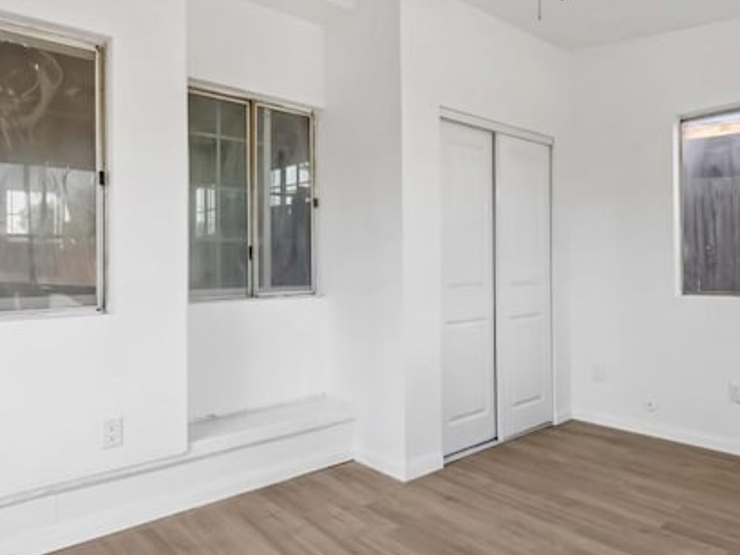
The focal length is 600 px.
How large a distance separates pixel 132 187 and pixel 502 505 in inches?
91.8

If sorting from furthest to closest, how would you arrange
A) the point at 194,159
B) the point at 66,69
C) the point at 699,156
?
the point at 699,156
the point at 194,159
the point at 66,69

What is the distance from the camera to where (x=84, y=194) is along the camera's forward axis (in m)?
2.68

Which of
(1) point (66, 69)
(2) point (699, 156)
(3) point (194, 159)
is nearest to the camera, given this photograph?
(1) point (66, 69)

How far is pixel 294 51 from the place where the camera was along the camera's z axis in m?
3.62

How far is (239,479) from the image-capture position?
3156 mm

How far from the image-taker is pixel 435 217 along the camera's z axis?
11.3 ft

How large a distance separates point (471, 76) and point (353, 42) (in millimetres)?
753

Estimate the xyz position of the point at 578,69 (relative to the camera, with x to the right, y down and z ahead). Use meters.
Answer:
(1.57, -1.57, 4.37)

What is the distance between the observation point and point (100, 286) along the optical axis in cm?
270

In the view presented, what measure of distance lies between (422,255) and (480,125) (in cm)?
100

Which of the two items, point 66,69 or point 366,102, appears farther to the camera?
point 366,102

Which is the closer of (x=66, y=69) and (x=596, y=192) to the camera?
(x=66, y=69)

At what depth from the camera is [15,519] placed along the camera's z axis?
246cm

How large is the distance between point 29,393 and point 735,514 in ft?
10.6

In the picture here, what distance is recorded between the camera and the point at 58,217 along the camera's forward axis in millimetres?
2622

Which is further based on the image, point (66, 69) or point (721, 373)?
point (721, 373)

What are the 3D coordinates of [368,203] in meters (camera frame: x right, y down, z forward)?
(-0.01, -0.44, 3.48)

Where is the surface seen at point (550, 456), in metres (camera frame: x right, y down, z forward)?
(1.12, 1.10, 3.73)

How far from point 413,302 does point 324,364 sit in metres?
0.83

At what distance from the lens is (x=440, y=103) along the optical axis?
11.3 feet

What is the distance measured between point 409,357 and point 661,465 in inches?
65.2

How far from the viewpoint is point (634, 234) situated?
4163 millimetres
